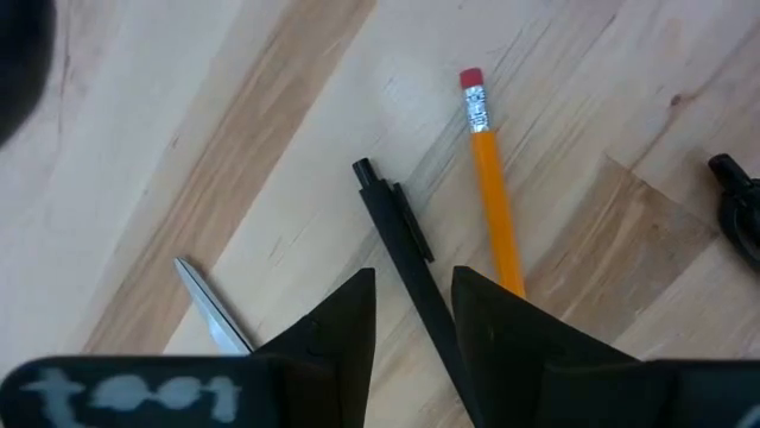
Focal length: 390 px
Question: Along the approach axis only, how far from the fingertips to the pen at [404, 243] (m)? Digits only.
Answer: 0.023

